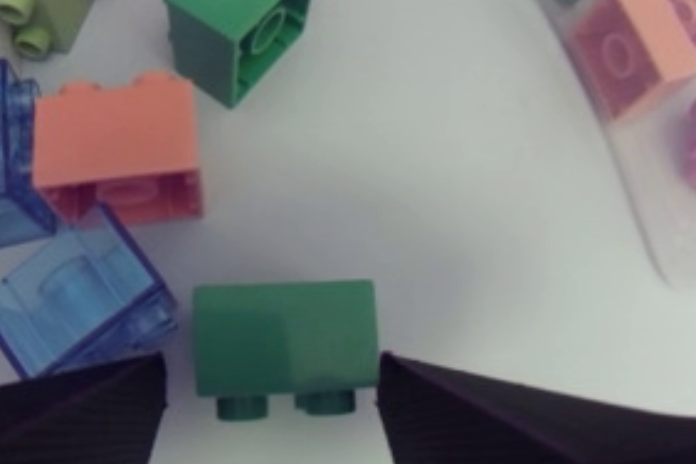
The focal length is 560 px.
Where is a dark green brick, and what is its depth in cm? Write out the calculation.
Pixel: (282, 329)
Edge pixels: (194, 354), (379, 347)
Apparent span = sqrt((379 - 194)**2 + (354 - 347)**2) = 185 px
Real span ~ 3.7 cm
Depth = focal length * real span / apparent span = 560 * 3.7 / 185 = 11.2 cm
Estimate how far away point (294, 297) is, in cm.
11.0
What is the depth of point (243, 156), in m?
0.135
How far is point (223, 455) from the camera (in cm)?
11.6
